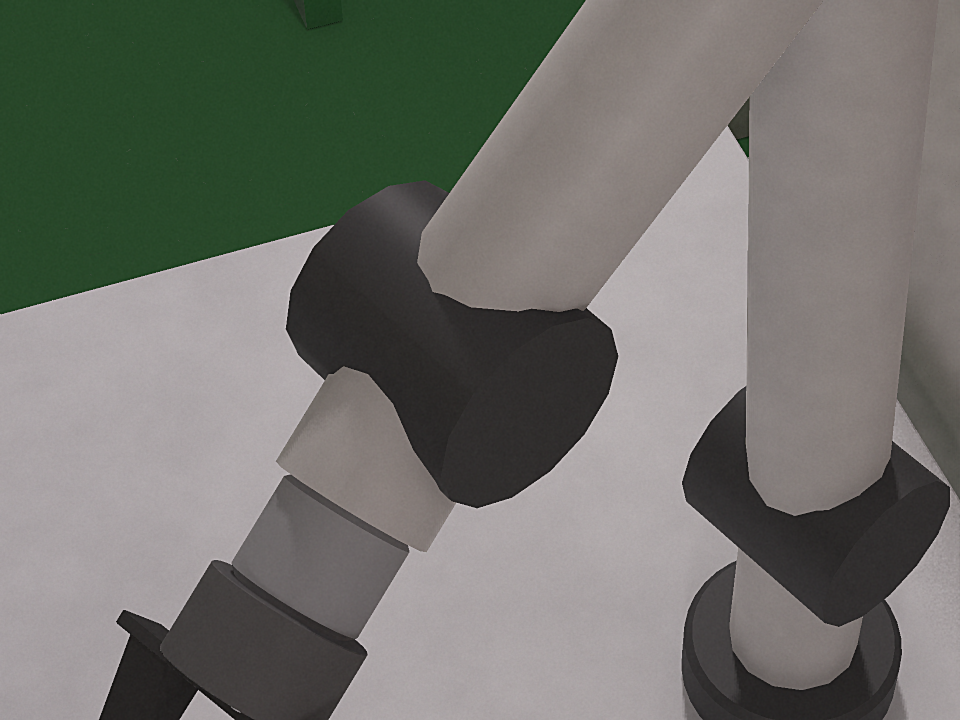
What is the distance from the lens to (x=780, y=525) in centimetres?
96.2

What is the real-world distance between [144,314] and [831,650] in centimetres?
46.9

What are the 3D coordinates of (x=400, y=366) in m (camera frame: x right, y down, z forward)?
(-0.028, 0.002, 0.753)

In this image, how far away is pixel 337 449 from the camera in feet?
2.499

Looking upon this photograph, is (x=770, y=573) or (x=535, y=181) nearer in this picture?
(x=535, y=181)

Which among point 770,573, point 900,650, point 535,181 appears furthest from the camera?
point 900,650

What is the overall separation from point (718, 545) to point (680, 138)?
1.605ft

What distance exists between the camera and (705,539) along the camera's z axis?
1.169 metres

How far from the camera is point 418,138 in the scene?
259.4 centimetres

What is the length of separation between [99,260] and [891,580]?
5.317 feet

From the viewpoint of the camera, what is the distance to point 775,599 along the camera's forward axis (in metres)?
1.016

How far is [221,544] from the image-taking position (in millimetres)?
1175

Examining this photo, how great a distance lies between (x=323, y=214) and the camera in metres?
2.516

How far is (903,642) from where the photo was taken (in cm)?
112.4

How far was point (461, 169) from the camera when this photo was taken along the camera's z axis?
2.558 m

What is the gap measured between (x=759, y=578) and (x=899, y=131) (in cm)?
30.8

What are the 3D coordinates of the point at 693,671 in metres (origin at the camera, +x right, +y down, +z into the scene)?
(0.106, 0.155, 1.079)

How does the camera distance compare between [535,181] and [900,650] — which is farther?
[900,650]

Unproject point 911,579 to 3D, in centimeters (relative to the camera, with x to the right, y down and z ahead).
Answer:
(22.9, 11.6, 114.9)

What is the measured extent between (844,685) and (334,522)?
0.396 m

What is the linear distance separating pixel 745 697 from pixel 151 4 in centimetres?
189.0

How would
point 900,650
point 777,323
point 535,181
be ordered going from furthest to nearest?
point 900,650 → point 777,323 → point 535,181

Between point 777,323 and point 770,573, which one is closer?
point 777,323
